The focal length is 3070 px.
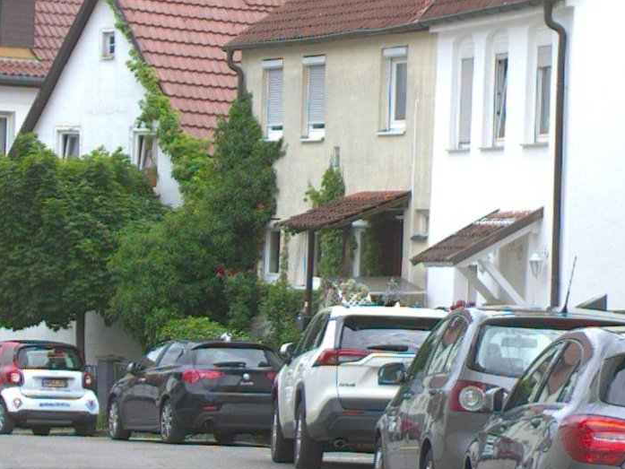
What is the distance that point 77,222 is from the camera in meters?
54.4

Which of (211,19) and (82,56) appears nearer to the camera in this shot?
(211,19)

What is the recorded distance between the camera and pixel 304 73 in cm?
5146

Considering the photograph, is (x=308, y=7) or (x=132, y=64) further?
(x=132, y=64)

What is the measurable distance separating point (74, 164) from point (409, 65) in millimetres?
8904

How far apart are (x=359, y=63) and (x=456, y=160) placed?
385 cm

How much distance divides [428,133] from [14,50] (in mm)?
21501

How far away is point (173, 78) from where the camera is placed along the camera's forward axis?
56709mm

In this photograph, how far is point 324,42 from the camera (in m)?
49.8

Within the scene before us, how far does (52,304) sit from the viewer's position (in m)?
54.9

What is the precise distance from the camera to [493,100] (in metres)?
44.8

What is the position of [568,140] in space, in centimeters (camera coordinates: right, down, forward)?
(348, -126, 4179)

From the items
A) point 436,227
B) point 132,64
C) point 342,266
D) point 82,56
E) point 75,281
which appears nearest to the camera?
point 436,227

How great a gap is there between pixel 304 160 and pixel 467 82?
6017 millimetres

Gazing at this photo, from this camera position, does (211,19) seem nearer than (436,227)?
No

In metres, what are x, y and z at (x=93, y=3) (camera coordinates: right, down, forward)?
(-4.93, -5.17, 69.33)

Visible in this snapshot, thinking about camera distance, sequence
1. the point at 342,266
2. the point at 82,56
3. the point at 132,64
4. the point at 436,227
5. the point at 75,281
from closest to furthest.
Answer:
1. the point at 436,227
2. the point at 342,266
3. the point at 75,281
4. the point at 132,64
5. the point at 82,56

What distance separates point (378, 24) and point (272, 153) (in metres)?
4.26

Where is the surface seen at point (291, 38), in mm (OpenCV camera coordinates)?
(-350, -3265, 51568)

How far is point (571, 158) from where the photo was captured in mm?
41100

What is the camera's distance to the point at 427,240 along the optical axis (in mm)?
47091

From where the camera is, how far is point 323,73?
166 ft

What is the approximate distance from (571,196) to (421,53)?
680 cm
